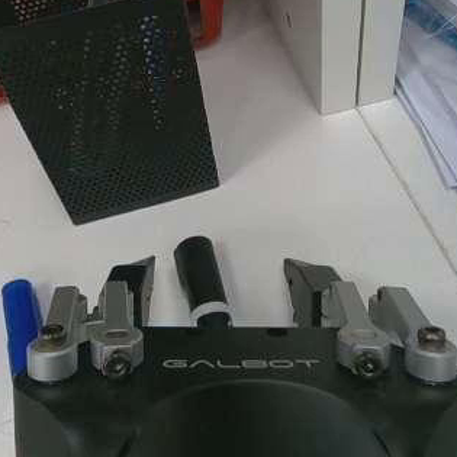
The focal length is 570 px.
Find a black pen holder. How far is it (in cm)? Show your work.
Position in the image: (102, 81)
Endpoints: (6, 91), (190, 43)
Apparent size = √((190 − 6)² + (91 − 43)²) = 190 px
True size ≈ 6.9 cm
Depth = focal length × true size / apparent size = 570 × 6.9 / 190 = 20.7 cm
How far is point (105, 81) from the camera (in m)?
0.211
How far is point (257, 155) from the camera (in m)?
0.278
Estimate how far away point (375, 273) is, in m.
0.226
